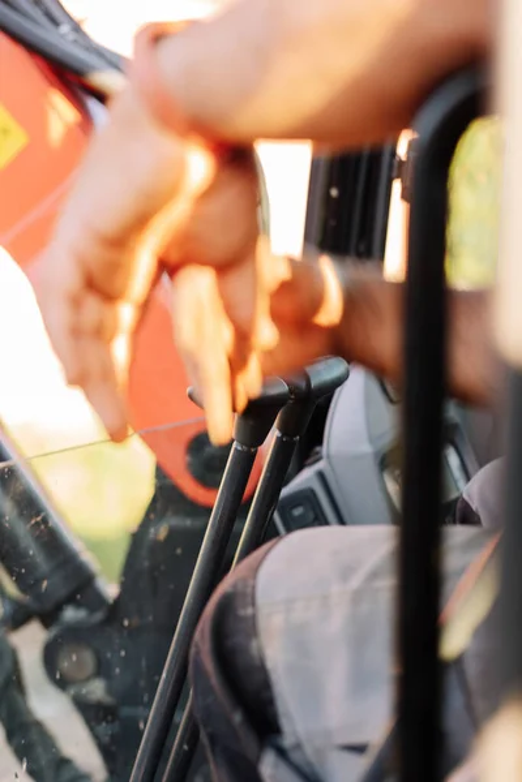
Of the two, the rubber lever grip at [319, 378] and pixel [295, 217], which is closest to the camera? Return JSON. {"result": "rubber lever grip at [319, 378]"}
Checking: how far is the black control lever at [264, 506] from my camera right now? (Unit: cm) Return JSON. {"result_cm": 142.1}
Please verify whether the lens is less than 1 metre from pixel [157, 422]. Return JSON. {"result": false}
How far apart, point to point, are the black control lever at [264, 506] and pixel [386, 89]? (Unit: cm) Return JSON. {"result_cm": 60.9}
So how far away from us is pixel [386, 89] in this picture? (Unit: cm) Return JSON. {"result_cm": 87.0}
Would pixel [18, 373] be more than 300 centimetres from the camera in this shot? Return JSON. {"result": false}
